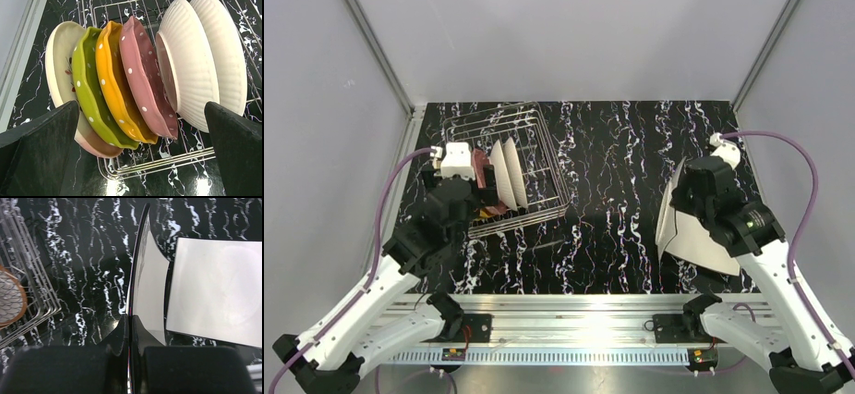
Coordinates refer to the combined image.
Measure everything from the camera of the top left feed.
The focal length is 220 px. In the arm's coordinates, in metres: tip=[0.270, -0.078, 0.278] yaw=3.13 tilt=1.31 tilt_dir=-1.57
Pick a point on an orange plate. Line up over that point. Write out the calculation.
Orange plate: at (112, 83)
Spot straight below the gripper: (151, 154)
Offset right in the image ≈ -0.040 m
Offset up in the image ≈ 0.056 m
Image right, in the arm's axes = (cos(yaw), sin(yaw)) = (cos(3.13), sin(3.13)) = (-1.000, 0.012)
Image up, in the arm's axes = (-sin(yaw), cos(yaw)) = (-0.012, -1.000)
Move = offset right · image right + offset up · image up = -0.040 · (-1.000, 0.012) + 0.056 · (-0.012, -1.000) = (0.039, -0.056) m
New position = tip + move = (0.270, -0.078) + (0.039, -0.056) = (0.309, -0.134) m
Length of the move = √(0.039² + (-0.056)²) = 0.068 m
Already lined up (within 0.02 m)? 0.068 ≥ 0.02, so no
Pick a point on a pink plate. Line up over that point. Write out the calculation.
Pink plate: at (145, 83)
Spot straight below the gripper: (151, 154)
Offset right in the image ≈ -0.003 m
Offset up in the image ≈ 0.056 m
Image right, in the arm's axes = (cos(yaw), sin(yaw)) = (cos(3.13), sin(3.13)) = (-1.000, 0.012)
Image up, in the arm's axes = (-sin(yaw), cos(yaw)) = (-0.012, -1.000)
Move = offset right · image right + offset up · image up = -0.003 · (-1.000, 0.012) + 0.056 · (-0.012, -1.000) = (0.002, -0.056) m
New position = tip + move = (0.270, -0.078) + (0.002, -0.056) = (0.272, -0.134) m
Length of the move = √(0.002² + (-0.056)²) = 0.056 m
Already lined up (within 0.02 m)? 0.056 ≥ 0.02, so no
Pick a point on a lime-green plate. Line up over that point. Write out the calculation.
Lime-green plate: at (87, 92)
Spot straight below the gripper: (151, 154)
Offset right in the image ≈ -0.069 m
Offset up in the image ≈ 0.046 m
Image right, in the arm's axes = (cos(yaw), sin(yaw)) = (cos(3.13), sin(3.13)) = (-1.000, 0.012)
Image up, in the arm's axes = (-sin(yaw), cos(yaw)) = (-0.012, -1.000)
Move = offset right · image right + offset up · image up = -0.069 · (-1.000, 0.012) + 0.046 · (-0.012, -1.000) = (0.068, -0.047) m
New position = tip + move = (0.270, -0.078) + (0.068, -0.047) = (0.338, -0.125) m
Length of the move = √(0.068² + (-0.047)²) = 0.083 m
Already lined up (within 0.02 m)? 0.083 ≥ 0.02, so no
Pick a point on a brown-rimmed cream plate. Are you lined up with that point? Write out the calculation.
Brown-rimmed cream plate: at (59, 61)
Spot straight below the gripper: (151, 154)
Offset right in the image ≈ -0.101 m
Offset up in the image ≈ 0.078 m
Image right, in the arm's axes = (cos(yaw), sin(yaw)) = (cos(3.13), sin(3.13)) = (-1.000, 0.012)
Image up, in the arm's axes = (-sin(yaw), cos(yaw)) = (-0.012, -1.000)
Move = offset right · image right + offset up · image up = -0.101 · (-1.000, 0.012) + 0.078 · (-0.012, -1.000) = (0.100, -0.079) m
New position = tip + move = (0.270, -0.078) + (0.100, -0.079) = (0.370, -0.157) m
Length of the move = √(0.100² + (-0.079)²) = 0.127 m
Lined up (within 0.02 m)? 0.127 ≥ 0.02, so no
